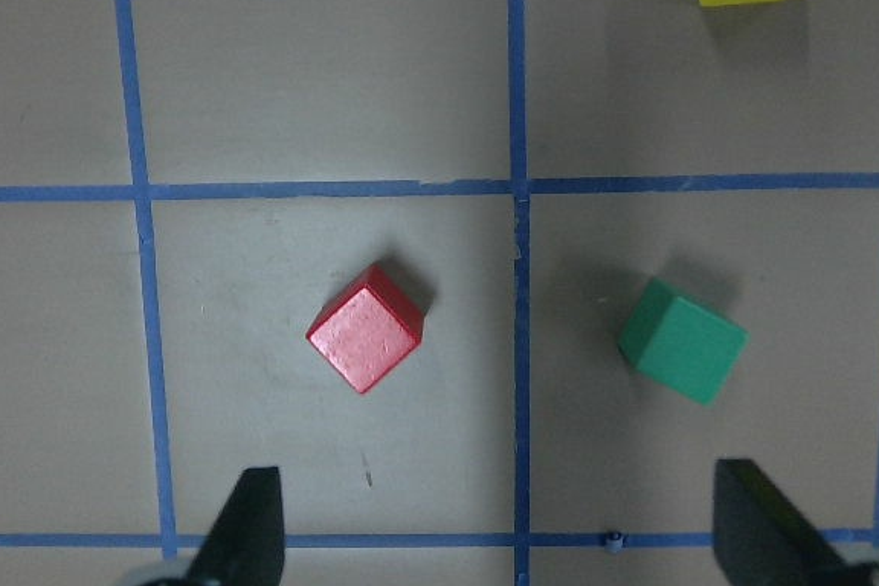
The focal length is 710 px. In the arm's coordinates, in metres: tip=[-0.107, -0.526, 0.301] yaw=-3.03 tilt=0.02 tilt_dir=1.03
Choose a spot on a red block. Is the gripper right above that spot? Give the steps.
Red block: at (370, 327)
Where the gripper would land: (465, 255)
Gap right in the image ≈ -0.057 m
Gap up in the image ≈ -0.032 m
Image right, in the arm's axes = (cos(yaw), sin(yaw)) = (cos(-3.03), sin(-3.03)) = (-0.994, -0.111)
Image up, in the arm's axes = (-sin(yaw), cos(yaw)) = (0.111, -0.994)
Move = gap right × image right + gap up × image up = -0.057 × (-0.994, -0.111) + (-0.032) × (0.111, -0.994) = (0.053, 0.038) m
Target = tip + move = (-0.107, -0.526) + (0.053, 0.038) = (-0.054, -0.488) m
Distance to move = √(0.053² + 0.038²) = 0.065 m
Lined up (within 0.02 m)? 0.065 ≥ 0.02, so no
